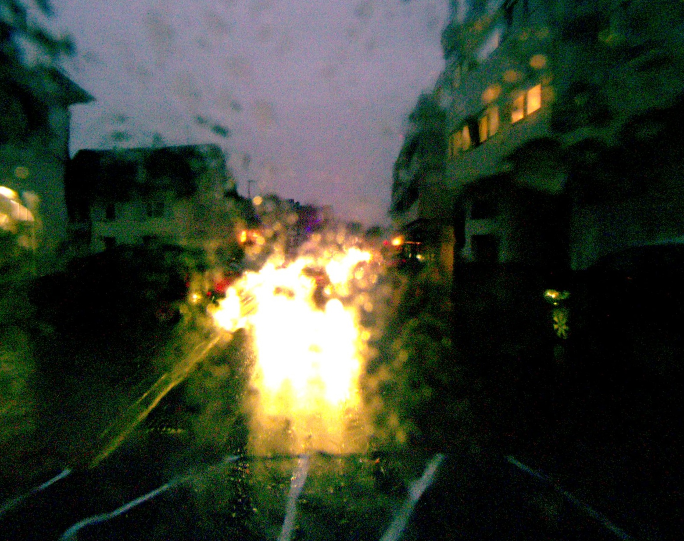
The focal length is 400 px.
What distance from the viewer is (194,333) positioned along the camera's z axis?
792 cm

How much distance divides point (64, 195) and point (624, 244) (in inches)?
671

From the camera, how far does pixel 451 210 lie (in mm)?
24254

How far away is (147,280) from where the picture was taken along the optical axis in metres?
7.96

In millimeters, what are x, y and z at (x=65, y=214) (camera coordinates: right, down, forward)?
(-10063, -2005, 13484)

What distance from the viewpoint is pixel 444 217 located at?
80.1ft

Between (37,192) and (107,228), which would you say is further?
(107,228)

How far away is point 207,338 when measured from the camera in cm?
759

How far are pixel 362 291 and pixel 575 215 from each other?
8.12 m

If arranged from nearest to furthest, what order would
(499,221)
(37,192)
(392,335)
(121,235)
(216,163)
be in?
1. (392,335)
2. (37,192)
3. (499,221)
4. (121,235)
5. (216,163)

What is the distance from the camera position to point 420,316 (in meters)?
10.5

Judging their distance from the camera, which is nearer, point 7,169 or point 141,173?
point 7,169

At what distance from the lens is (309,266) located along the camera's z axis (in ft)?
50.4

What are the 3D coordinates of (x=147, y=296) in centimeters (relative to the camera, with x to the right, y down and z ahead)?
(-408, 54, 797)

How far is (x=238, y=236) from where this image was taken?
125ft

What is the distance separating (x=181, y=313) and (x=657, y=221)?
33.5 ft

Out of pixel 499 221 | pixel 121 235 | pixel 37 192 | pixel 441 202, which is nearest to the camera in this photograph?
pixel 37 192

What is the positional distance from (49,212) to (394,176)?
41.8 metres

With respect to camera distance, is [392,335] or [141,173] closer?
[392,335]

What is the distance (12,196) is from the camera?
10.7 meters

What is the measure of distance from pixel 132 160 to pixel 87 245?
25.3 feet

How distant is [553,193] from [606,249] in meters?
5.12

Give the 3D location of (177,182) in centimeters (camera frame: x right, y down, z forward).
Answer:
(-1216, -645, 2789)
